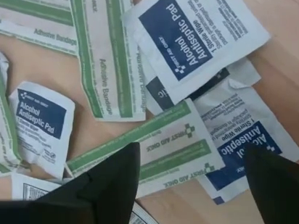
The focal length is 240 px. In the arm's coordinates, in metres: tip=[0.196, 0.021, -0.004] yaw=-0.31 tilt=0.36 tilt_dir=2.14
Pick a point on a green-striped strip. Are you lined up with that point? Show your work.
Green-striped strip: at (149, 151)
Spot straight below the gripper: (196, 149)
Error right in the image ~ -0.025 m
Error up in the image ~ -0.004 m
Image right, in the arm's axes = (cos(yaw), sin(yaw)) = (cos(-0.31), sin(-0.31)) = (0.952, -0.305)
Image up, in the arm's axes = (-sin(yaw), cos(yaw)) = (0.305, 0.952)
Move = error right * image right + error up * image up = -0.025 * (0.952, -0.305) + (-0.004) * (0.305, 0.952) = (-0.025, 0.004) m
Goal = tip + move = (0.196, 0.021) + (-0.025, 0.004) = (0.171, 0.025) m
Length of the move = sqrt((-0.025)**2 + 0.004**2) = 0.025 m
Lined up (within 0.02 m)? 0.025 >= 0.02, so no
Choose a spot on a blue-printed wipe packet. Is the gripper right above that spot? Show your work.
Blue-printed wipe packet: at (250, 144)
Spot straight below the gripper: (196, 149)
Error right in the image ~ 0.025 m
Error up in the image ~ 0.005 m
Image right, in the arm's axes = (cos(yaw), sin(yaw)) = (cos(-0.31), sin(-0.31)) = (0.952, -0.305)
Image up, in the arm's axes = (-sin(yaw), cos(yaw)) = (0.305, 0.952)
Move = error right * image right + error up * image up = 0.025 * (0.952, -0.305) + 0.005 * (0.305, 0.952) = (0.025, -0.003) m
Goal = tip + move = (0.196, 0.021) + (0.025, -0.003) = (0.221, 0.018) m
Length of the move = sqrt(0.025**2 + (-0.003)**2) = 0.025 m
Lined up (within 0.02 m)? 0.025 >= 0.02, so no
